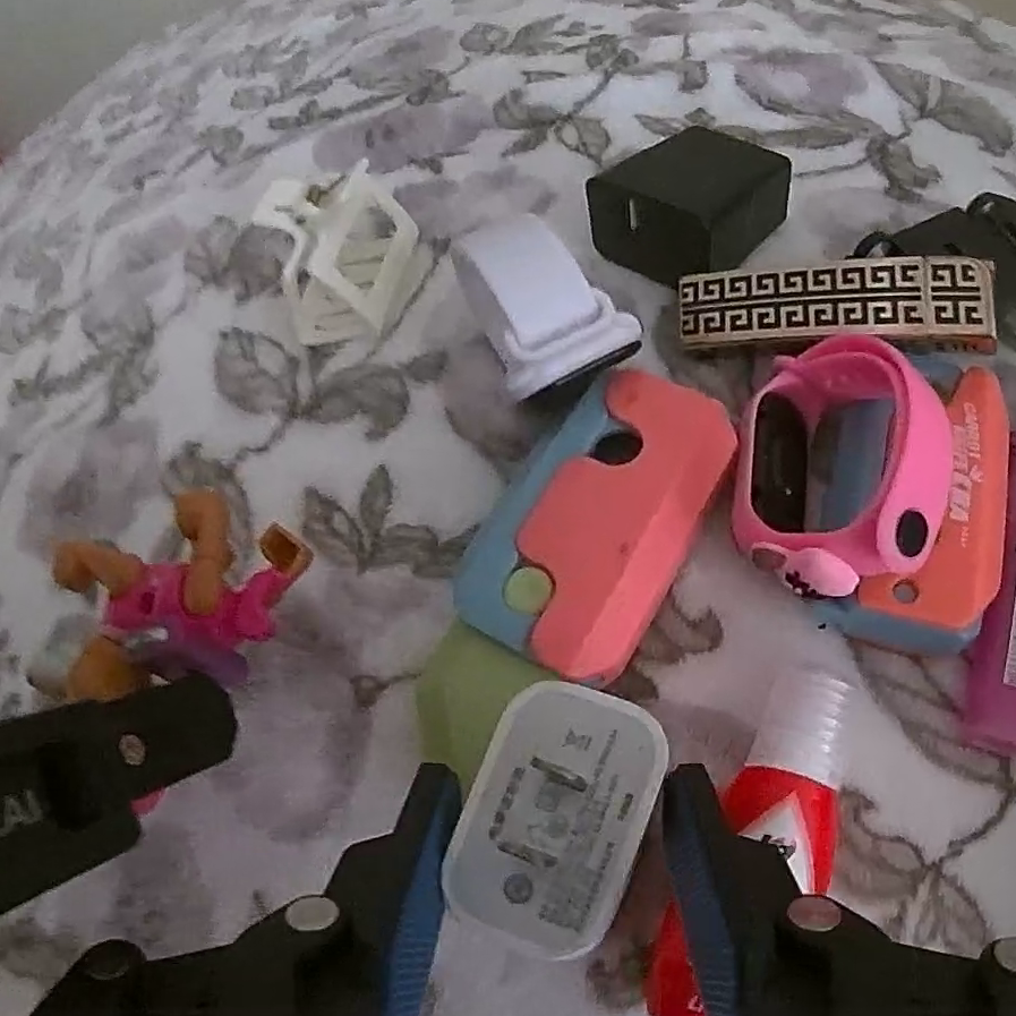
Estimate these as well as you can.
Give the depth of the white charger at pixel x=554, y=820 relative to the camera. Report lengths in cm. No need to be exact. 10 centimeters
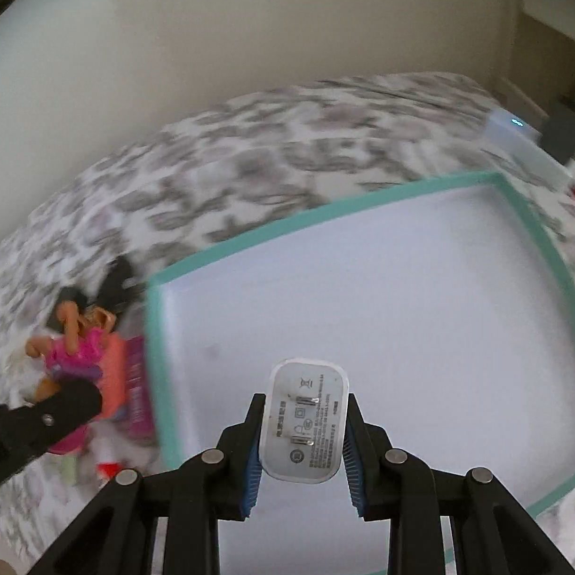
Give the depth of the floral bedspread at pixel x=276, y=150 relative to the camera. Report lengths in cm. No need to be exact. 24 centimeters
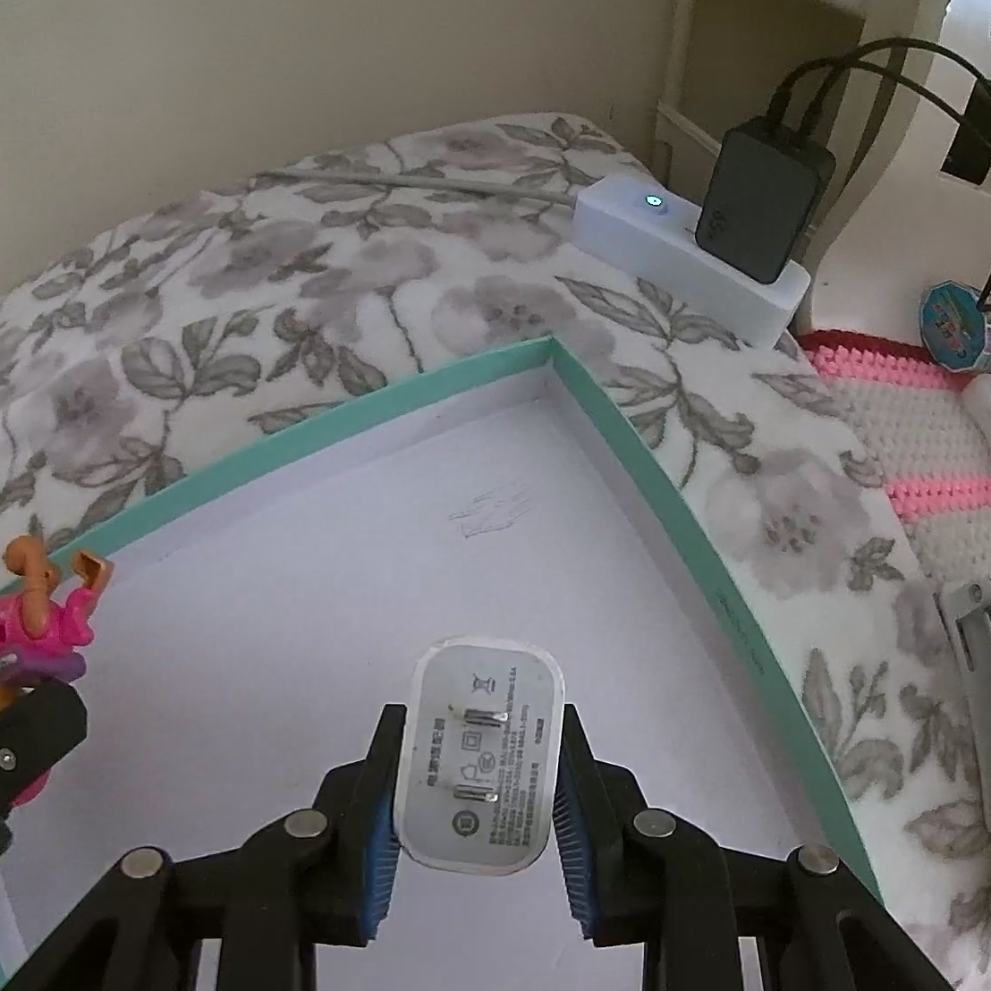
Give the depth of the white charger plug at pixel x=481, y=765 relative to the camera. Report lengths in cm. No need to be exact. 9 centimeters
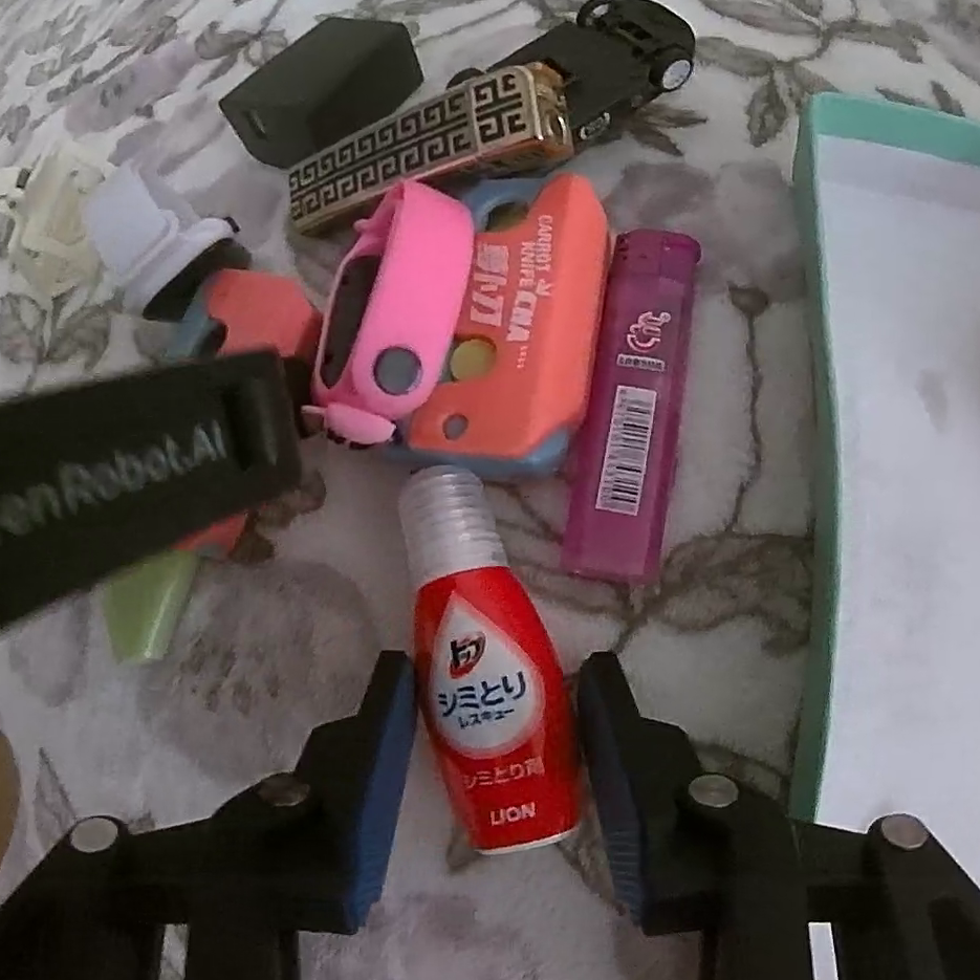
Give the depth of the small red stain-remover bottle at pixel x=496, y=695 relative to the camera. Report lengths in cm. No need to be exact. 11 centimeters
